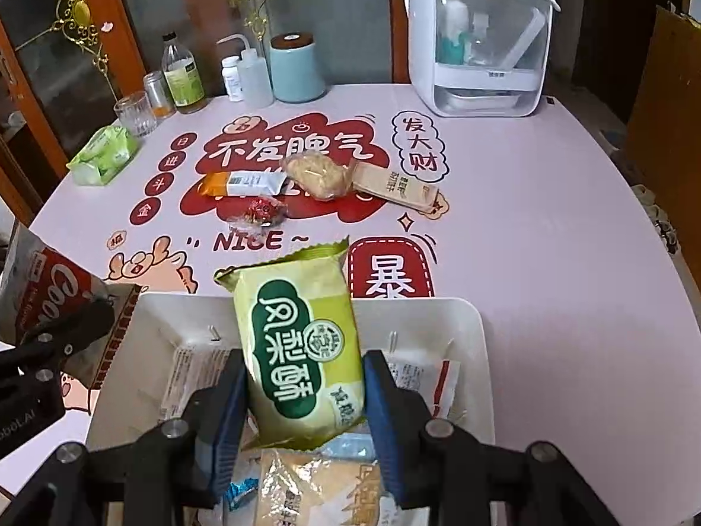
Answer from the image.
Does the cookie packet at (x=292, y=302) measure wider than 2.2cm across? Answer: Yes.
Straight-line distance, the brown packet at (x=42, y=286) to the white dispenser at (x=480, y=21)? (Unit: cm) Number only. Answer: 67.6
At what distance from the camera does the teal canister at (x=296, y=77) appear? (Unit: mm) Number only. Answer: 643
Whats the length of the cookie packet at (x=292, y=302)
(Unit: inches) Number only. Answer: 2.3
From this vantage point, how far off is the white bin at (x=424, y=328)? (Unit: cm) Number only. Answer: 30.4
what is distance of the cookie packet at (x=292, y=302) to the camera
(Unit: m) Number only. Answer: 0.109
